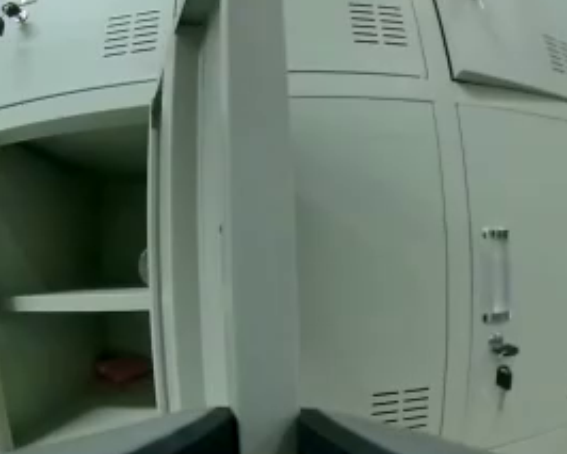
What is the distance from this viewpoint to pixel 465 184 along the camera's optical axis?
1.116 feet

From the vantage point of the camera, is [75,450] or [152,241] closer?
[75,450]

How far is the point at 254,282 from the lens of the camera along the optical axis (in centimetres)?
9.9

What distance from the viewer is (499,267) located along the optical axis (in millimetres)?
333

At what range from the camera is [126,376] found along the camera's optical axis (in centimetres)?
59.5

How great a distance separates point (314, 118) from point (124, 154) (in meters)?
0.35

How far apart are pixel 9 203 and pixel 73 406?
361 mm

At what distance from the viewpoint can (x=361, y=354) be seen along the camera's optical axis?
31.4cm

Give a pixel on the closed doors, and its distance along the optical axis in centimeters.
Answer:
(525, 256), 33.7 centimeters

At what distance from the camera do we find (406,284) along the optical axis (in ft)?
1.06

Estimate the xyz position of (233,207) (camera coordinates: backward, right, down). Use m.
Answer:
(-0.100, -0.016, -0.006)

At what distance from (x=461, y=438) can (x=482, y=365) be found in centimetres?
9.0

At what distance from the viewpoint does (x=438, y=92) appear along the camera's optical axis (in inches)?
13.74

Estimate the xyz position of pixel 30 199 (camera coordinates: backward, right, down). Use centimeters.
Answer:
(-43.4, -40.2, -5.0)

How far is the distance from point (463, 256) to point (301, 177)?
0.20 metres

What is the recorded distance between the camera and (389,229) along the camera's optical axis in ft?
1.08

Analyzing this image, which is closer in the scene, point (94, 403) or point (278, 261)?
point (278, 261)

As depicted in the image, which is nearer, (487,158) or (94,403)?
(487,158)
